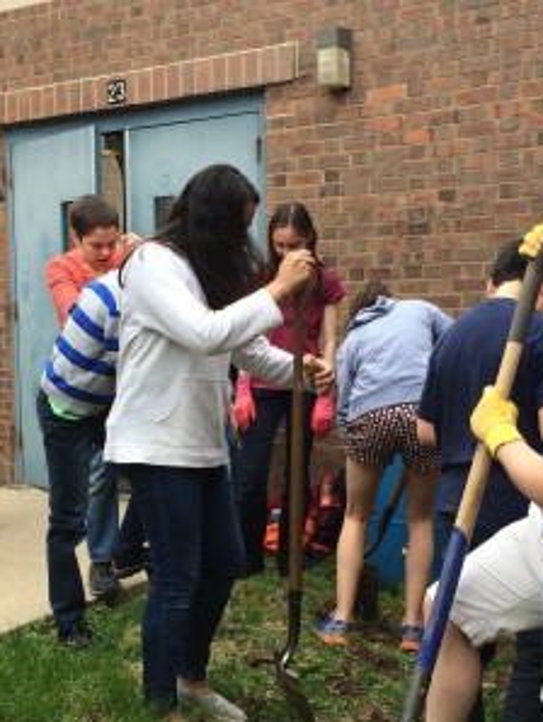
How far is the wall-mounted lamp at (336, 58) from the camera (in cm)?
620.3
